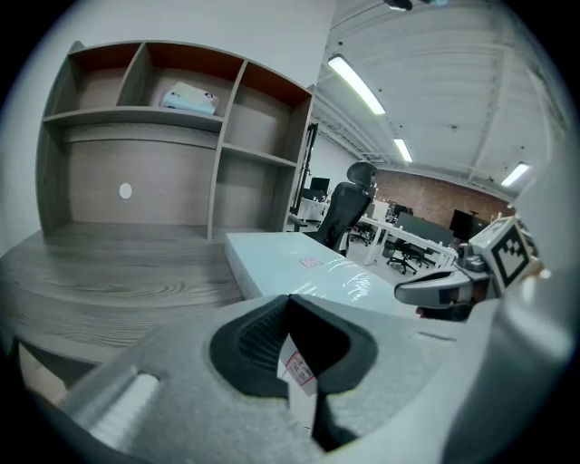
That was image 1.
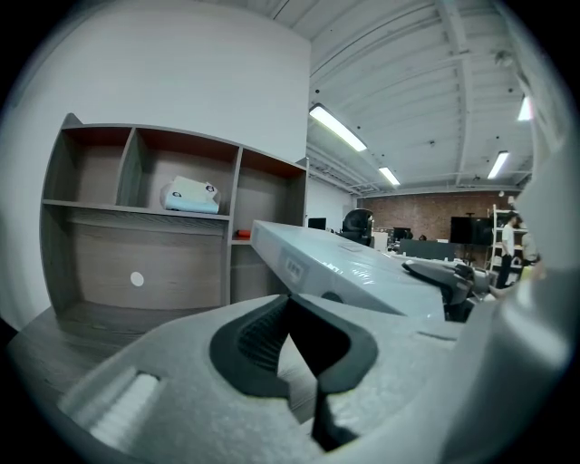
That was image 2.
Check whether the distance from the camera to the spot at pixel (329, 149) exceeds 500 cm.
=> No
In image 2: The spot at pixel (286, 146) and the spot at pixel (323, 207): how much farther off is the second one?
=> 354 cm
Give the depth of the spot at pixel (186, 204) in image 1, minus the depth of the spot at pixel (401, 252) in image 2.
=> -132 cm
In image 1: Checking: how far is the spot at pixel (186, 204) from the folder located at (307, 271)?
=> 45 cm
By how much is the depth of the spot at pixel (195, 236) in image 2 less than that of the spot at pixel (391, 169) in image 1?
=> 356 cm
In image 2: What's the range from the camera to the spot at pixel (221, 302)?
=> 44 cm
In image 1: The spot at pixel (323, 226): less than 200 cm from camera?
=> Yes
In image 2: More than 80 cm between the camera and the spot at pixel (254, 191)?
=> No
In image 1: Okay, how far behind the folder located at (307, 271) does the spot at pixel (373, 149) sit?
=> 320 cm
